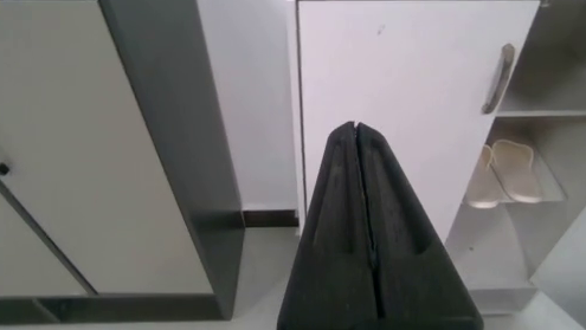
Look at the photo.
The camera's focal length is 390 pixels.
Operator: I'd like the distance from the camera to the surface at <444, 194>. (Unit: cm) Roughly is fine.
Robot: 58 cm
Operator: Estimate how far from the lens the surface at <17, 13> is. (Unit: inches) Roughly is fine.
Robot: 16 in
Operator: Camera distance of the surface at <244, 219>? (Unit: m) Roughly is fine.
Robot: 1.09 m
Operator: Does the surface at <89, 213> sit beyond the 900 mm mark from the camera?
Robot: no
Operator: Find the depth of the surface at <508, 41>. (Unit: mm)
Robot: 390 mm
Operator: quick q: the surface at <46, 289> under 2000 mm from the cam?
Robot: yes
